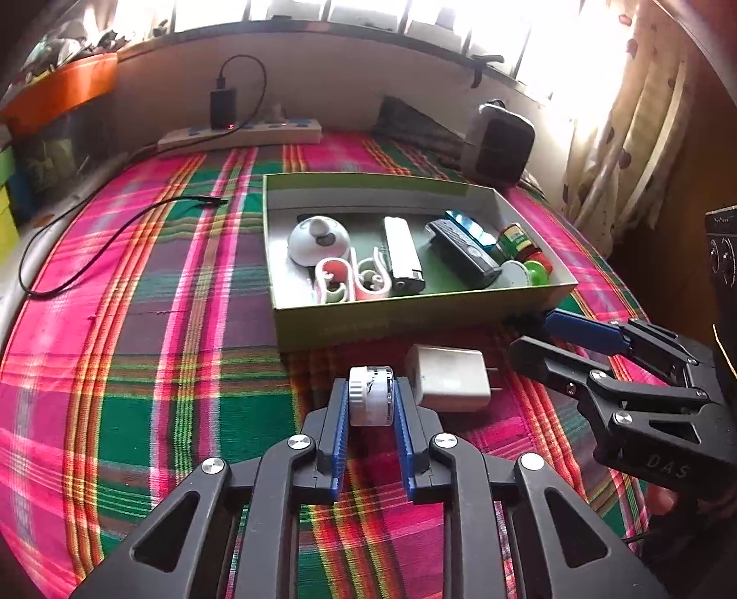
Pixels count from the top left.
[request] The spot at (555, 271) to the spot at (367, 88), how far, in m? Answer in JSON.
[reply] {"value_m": 0.450}
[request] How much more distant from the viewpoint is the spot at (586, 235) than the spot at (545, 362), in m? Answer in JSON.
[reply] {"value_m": 0.399}
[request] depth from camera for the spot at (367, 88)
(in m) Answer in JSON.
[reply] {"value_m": 0.401}
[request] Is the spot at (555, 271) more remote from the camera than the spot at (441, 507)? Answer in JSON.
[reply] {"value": true}
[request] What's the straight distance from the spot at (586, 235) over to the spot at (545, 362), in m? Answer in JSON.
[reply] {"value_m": 0.628}
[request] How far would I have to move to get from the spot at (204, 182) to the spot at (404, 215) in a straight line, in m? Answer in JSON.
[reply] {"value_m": 0.220}
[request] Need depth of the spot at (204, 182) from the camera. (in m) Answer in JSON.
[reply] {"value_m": 0.251}
